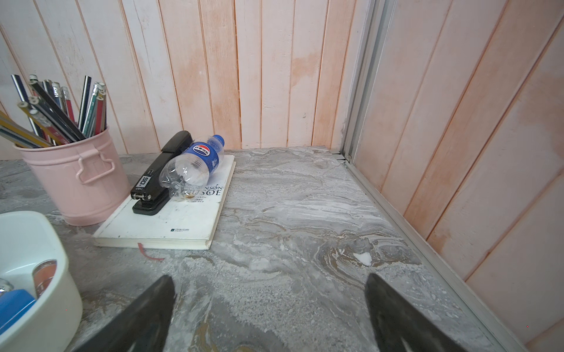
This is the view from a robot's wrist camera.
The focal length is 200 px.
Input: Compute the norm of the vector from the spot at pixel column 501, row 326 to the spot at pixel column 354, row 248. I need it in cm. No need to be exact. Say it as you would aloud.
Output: seventeen centimetres
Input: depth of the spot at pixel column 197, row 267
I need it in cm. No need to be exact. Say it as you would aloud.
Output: twenty-four centimetres
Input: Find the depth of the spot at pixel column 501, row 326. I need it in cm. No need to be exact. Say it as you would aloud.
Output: twenty-three centimetres
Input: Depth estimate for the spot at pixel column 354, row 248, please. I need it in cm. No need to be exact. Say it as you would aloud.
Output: twenty-six centimetres
